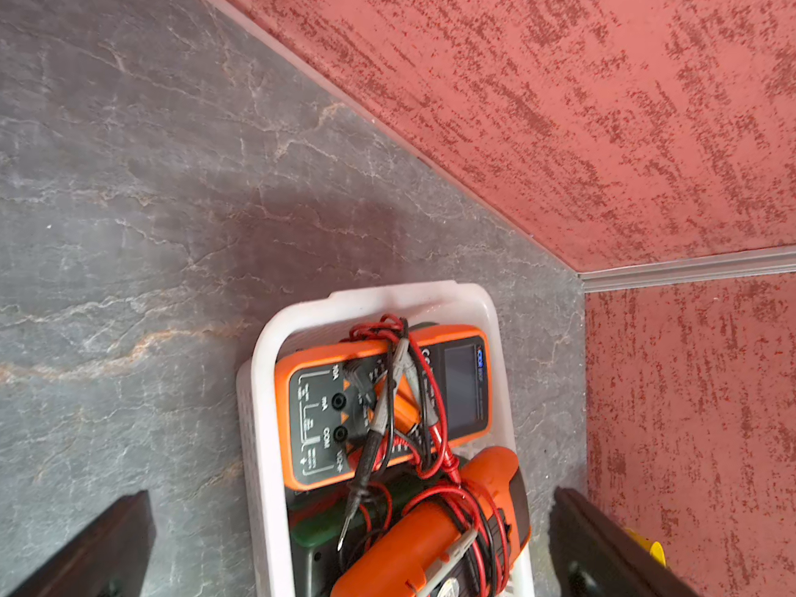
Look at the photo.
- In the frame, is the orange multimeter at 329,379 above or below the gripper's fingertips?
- In the frame, the orange multimeter at 329,379 is above the gripper's fingertips.
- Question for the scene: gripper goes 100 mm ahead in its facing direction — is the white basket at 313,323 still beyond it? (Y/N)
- Y
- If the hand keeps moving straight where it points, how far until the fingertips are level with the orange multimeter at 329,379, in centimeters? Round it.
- The orange multimeter at 329,379 is 13 cm ahead.
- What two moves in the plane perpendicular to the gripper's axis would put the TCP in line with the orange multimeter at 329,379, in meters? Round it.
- Shift 0.01 m to the left and 0.08 m down.
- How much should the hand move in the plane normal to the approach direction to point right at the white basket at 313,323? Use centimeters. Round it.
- The alignment correction needed for the white basket at 313,323 in the tool frame is 2 cm to the left and 5 cm down.
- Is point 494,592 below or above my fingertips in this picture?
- Point 494,592 appears below the fingertips in the picture.
